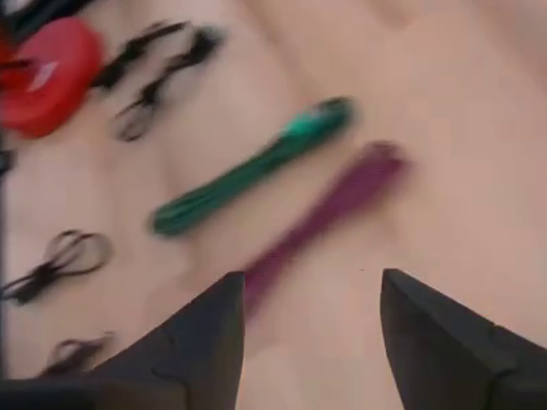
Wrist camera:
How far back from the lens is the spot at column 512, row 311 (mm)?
211 mm
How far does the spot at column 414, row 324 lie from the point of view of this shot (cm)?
8.5 cm
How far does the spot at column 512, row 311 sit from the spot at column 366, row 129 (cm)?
14.0 cm
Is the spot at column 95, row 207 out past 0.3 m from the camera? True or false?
true
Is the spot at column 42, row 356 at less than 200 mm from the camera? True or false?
false
